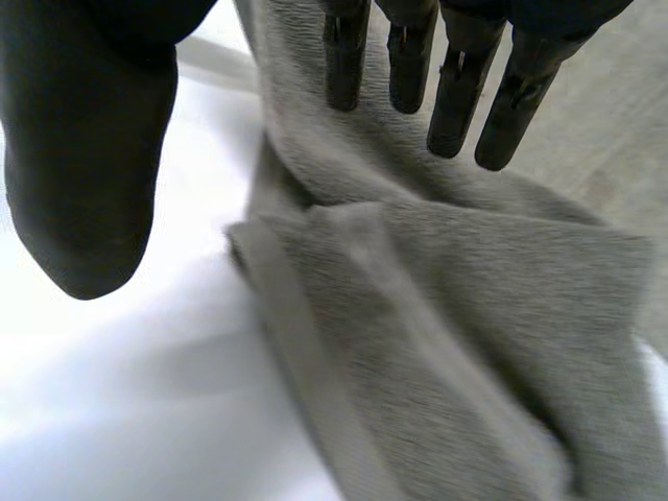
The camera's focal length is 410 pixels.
<question>I want to know how far the surface at column 651, row 163 is from the camera. I need it in meters. Just the number.</question>
<answer>0.524</answer>
<question>At what distance from the camera does the surface at column 558, row 160 appear? I need it in meters. Just the number.</question>
<answer>0.601</answer>
<question>Let me check the distance from the surface at column 558, row 160 to the surface at column 624, row 190. I need it in meters. Just the number.</question>
<answer>0.096</answer>
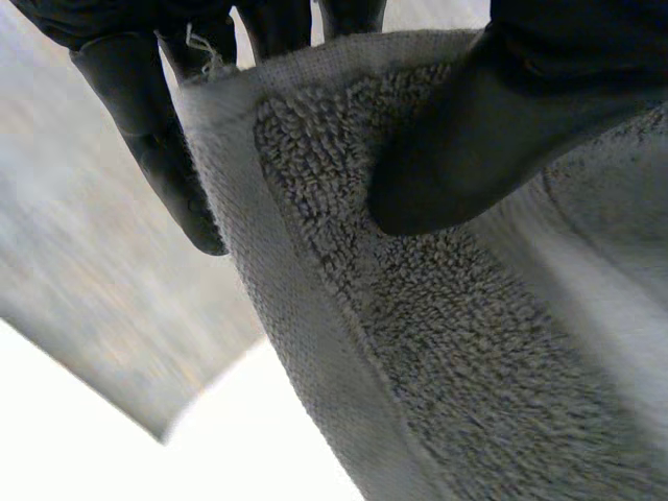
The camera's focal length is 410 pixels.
<question>I want to know how far the surface at column 29, row 48 is from the camera. I need it in meters. Just the number.</question>
<answer>0.451</answer>
<question>At what distance from the camera does the surface at column 138, row 458 appear? I need it in meters. Just the number.</question>
<answer>0.512</answer>
<question>Let me check the distance from the surface at column 23, row 194 to the surface at column 29, row 48. I need it in meters. Just the number.</question>
<answer>0.163</answer>
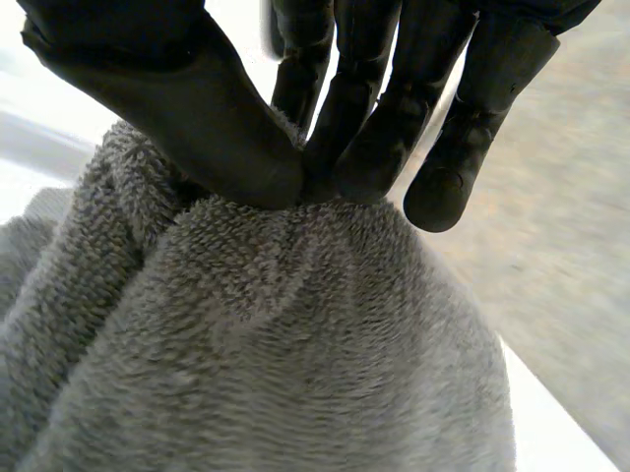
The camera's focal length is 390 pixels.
<question>I want to know how far the surface at column 572, row 283 is from the camera. I need it in meters. Just the number.</question>
<answer>0.576</answer>
<question>At what distance from the camera does the surface at column 535, row 300 appear? I need it in meters. Just the number.</question>
<answer>0.607</answer>
<question>Let me check the distance from the surface at column 521, row 393 to the surface at column 560, row 444. I need it in meters. Just the number.</question>
<answer>0.069</answer>
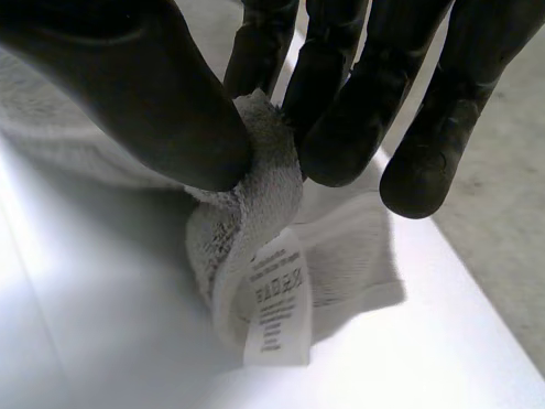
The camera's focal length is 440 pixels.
<question>I want to know how far the surface at column 501, row 255 is from the camera. I need it in meters. Just the number.</question>
<answer>0.568</answer>
<question>At what distance from the camera does the surface at column 516, row 341 appear? I need it in meters. Just the number.</question>
<answer>0.558</answer>
<question>Let me check the distance from the surface at column 443, row 236 to the surface at column 544, row 296. I need it in meters. Just the number.</question>
<answer>0.142</answer>
